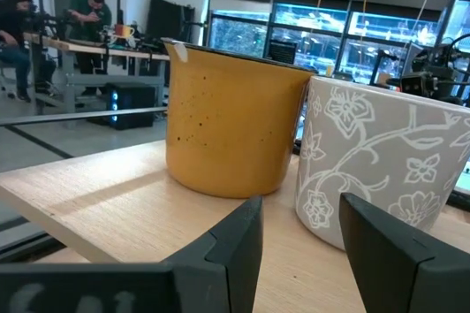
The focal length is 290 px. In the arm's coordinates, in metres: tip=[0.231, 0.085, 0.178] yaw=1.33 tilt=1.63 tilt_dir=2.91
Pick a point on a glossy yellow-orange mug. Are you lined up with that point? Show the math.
Glossy yellow-orange mug: at (237, 93)
Where the gripper would land, going straight down: (273, 307)
Offset right in the picture: about -0.040 m
Offset up in the picture: about 0.080 m
Picture right, in the arm's axes = (cos(yaw), sin(yaw)) = (cos(1.33), sin(1.33)) = (0.238, 0.971)
Picture up, in the arm's axes = (-sin(yaw), cos(yaw)) = (-0.971, 0.238)
Move = offset right * picture right + offset up * picture up = -0.040 * (0.238, 0.971) + 0.080 * (-0.971, 0.238) = (-0.087, -0.020) m
New position = tip + move = (0.231, 0.085) + (-0.087, -0.020) = (0.144, 0.065) m
Length of the move = sqrt((-0.087)^2 + (-0.020)^2) = 0.089 m
Lined up (within 0.02 m)? 0.089 >= 0.02, so no
